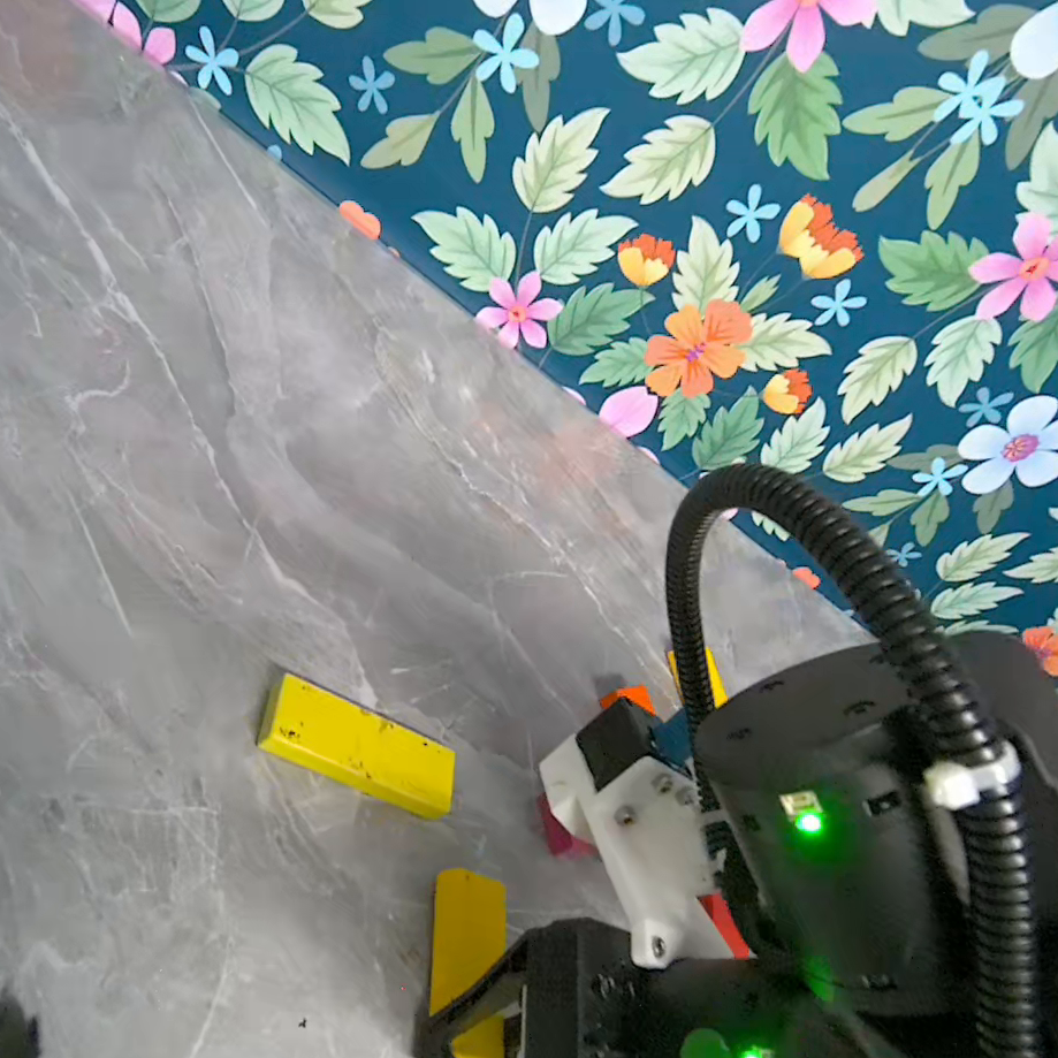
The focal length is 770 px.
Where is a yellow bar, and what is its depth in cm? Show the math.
Pixel: (321, 732)
Opposite edges: (267, 707), (453, 791)
Apparent size = √((453 - 267)² + (791 - 707)²) = 204 px
Actual size ≈ 9.0 cm
Depth = focal length × actual size / apparent size = 770 × 9.0 / 204 = 34.0 cm
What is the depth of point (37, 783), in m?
0.261
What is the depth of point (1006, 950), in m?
0.140
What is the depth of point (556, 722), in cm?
42.4
